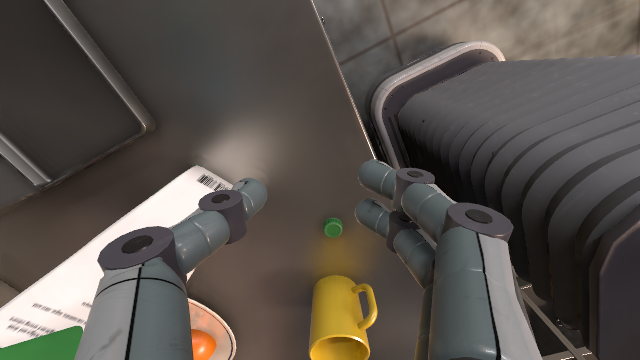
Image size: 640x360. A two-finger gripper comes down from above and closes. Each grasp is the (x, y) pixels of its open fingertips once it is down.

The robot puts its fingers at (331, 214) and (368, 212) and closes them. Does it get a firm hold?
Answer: No

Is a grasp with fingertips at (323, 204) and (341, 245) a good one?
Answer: Yes

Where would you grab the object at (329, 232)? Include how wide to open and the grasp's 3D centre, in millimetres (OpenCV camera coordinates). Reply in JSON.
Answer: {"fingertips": [[315, 227], [351, 224]], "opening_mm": 49, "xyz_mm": [19, 63, 323]}

